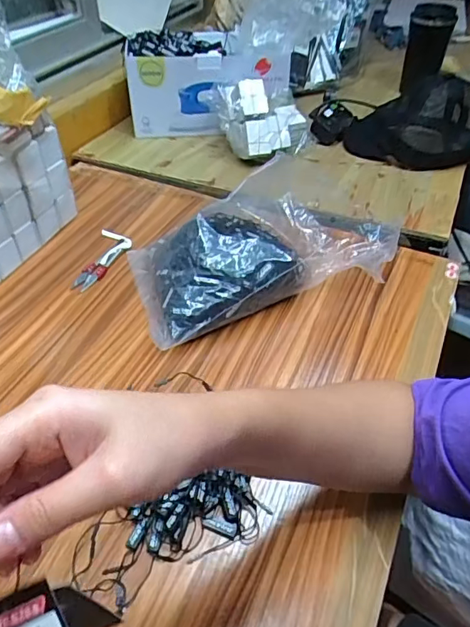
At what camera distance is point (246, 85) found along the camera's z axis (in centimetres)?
75.2

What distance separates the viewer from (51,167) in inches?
24.59

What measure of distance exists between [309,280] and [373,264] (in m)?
0.08

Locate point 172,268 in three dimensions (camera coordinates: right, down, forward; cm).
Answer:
(-6.9, -4.9, 54.0)

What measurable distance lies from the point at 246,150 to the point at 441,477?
593mm

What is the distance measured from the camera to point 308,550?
0.39m

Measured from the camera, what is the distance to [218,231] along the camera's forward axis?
54.8 centimetres

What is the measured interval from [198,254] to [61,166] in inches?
9.67

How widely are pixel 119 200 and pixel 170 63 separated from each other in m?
0.26

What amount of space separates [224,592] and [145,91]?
2.463 feet

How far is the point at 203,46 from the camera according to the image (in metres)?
0.86

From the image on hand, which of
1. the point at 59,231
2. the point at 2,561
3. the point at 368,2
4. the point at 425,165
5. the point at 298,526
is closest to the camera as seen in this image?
the point at 2,561

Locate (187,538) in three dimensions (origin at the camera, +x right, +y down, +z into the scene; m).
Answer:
(-0.037, 0.176, 0.387)

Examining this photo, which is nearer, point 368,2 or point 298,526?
point 298,526

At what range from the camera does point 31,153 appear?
586 millimetres

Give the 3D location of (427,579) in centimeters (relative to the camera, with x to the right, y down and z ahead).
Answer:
(38.9, 53.9, 99.8)

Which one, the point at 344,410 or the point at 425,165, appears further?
the point at 425,165

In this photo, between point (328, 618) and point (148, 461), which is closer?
point (148, 461)

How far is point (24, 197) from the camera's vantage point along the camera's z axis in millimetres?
600

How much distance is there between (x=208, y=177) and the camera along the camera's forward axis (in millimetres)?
776

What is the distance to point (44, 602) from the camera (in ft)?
0.69

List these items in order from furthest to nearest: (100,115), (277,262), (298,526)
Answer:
1. (100,115)
2. (277,262)
3. (298,526)
